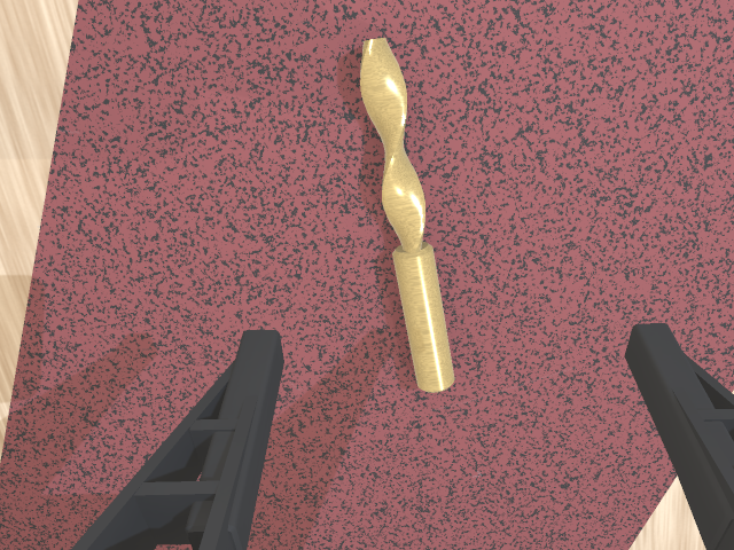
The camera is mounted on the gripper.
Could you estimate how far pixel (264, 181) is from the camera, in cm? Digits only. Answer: 17
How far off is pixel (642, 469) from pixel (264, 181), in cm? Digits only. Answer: 15
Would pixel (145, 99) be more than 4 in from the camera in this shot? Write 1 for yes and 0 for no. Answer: 1
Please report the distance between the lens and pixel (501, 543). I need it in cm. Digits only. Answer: 20
